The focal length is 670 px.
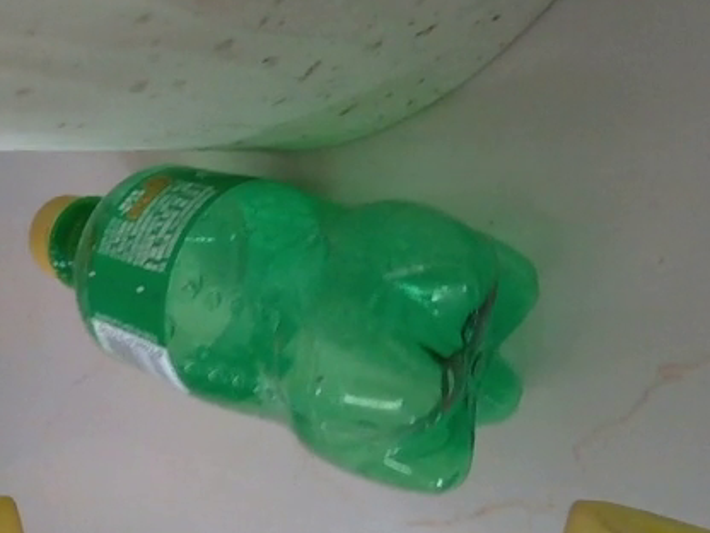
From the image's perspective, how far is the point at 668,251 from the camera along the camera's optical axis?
0.148m

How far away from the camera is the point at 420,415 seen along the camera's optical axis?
0.407 ft

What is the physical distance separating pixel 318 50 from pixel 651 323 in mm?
92

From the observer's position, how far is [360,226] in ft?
0.463

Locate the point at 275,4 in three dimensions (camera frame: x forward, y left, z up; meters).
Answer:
(0.100, 0.012, 0.039)

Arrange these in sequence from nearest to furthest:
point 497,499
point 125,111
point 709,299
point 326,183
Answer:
point 125,111 → point 709,299 → point 497,499 → point 326,183

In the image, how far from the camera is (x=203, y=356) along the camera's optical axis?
15.2cm

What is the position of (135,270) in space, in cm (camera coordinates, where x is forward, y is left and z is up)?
(15.8, 5.3, -0.1)

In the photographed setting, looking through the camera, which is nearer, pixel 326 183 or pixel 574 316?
pixel 574 316

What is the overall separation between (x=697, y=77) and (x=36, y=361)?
278 mm

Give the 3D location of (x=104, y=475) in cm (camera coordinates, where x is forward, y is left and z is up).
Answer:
(27.2, 10.6, -8.9)

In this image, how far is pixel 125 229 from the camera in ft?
0.535

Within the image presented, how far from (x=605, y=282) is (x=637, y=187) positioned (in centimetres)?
2.2

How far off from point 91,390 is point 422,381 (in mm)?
198

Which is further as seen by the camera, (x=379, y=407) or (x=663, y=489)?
(x=663, y=489)

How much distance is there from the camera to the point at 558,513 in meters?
0.164

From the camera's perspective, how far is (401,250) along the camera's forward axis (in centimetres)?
13.3

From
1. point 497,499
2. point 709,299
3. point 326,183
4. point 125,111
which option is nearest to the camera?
point 125,111

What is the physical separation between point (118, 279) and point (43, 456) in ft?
0.610

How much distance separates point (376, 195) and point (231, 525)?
0.128 m

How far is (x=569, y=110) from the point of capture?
15.8cm

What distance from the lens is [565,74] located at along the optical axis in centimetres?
15.8

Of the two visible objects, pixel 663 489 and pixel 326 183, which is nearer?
pixel 663 489
